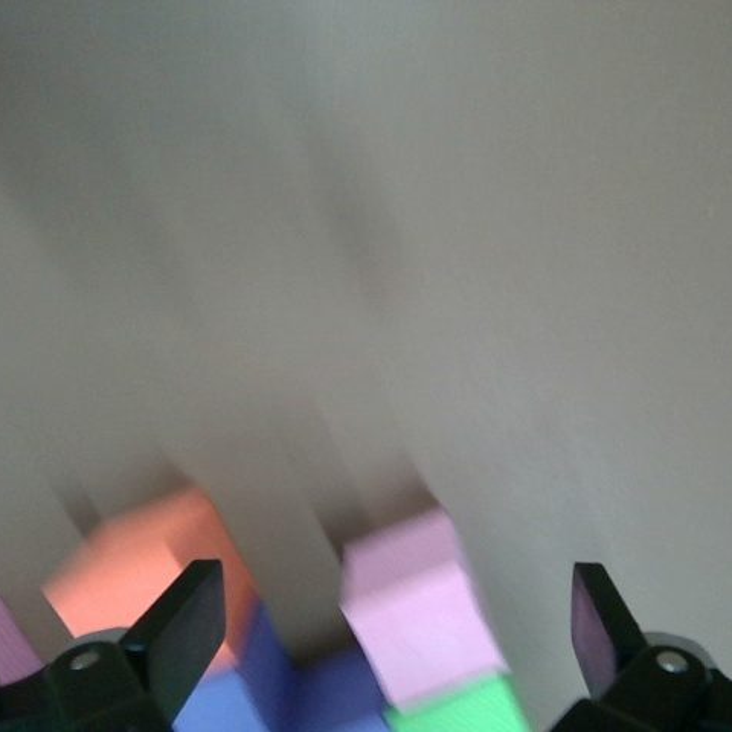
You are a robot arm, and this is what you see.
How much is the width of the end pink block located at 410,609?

Approx. 5.8 centimetres.

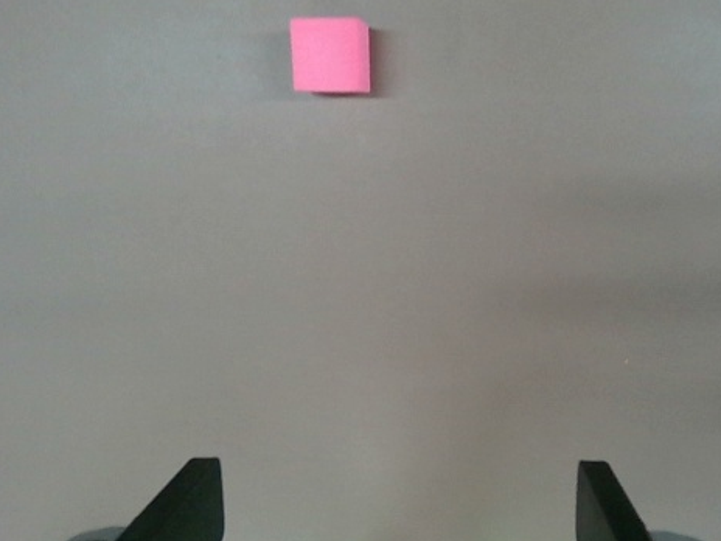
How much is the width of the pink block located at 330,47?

Approx. 6.6 centimetres.

